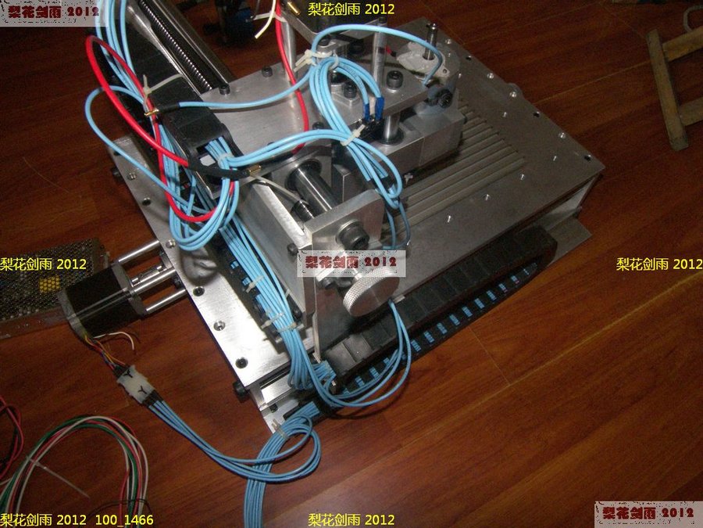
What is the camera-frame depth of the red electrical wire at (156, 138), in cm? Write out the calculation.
Edge pixels: (91, 36), (202, 223)
Actual size across the view ≈ 15.1 cm
Size in pixels = √((202 − 91)² + (223 − 36)²) = 217 px
Focal length ≈ 530 px
Distance = focal length × actual size ÷ size in pixels = 530 × 15.1 ÷ 217 = 36.9 cm
